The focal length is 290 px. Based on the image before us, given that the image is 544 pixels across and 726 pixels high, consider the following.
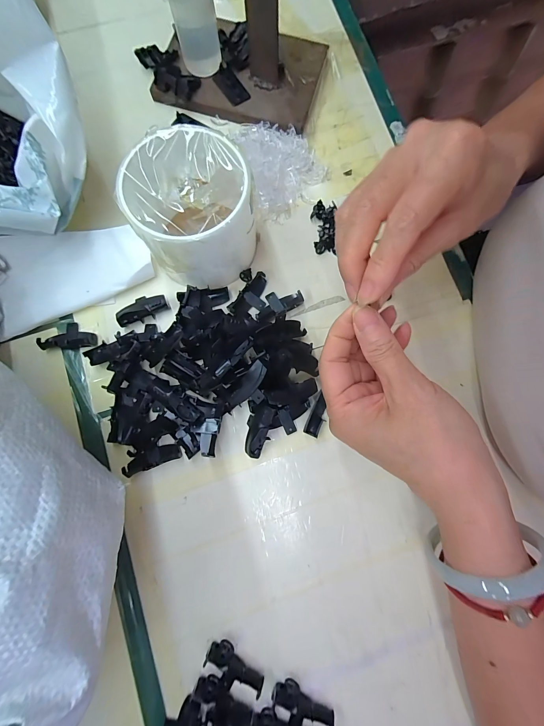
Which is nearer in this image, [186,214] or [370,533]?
[186,214]

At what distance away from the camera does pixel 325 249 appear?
258 mm

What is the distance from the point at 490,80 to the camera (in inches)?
24.11

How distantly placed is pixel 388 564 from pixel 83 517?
8.07 inches

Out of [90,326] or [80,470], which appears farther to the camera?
[90,326]

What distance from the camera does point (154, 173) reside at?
194mm

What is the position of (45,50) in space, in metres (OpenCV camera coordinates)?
(-0.136, -0.188, 0.177)

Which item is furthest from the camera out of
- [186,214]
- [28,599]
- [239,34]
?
[239,34]

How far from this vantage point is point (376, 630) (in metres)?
0.210

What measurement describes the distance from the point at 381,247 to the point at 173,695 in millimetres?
316

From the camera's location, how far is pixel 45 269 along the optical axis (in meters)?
0.242

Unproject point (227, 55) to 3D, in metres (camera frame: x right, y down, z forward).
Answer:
(-0.041, -0.283, 0.271)

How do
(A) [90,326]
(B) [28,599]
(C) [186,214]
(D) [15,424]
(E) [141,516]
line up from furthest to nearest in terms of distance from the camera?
(A) [90,326] > (E) [141,516] > (C) [186,214] > (D) [15,424] > (B) [28,599]

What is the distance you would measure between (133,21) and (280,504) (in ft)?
1.610

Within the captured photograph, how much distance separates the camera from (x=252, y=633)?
20.5 cm

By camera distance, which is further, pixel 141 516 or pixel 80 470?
pixel 141 516

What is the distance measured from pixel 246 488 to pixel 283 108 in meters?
0.334

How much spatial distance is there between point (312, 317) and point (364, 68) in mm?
269

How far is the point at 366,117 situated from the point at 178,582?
1.417 ft

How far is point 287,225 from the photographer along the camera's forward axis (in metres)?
0.264

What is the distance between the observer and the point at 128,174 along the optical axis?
192 mm

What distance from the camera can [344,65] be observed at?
29.5 centimetres

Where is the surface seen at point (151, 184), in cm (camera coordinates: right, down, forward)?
(-7.8, -11.6, 19.2)
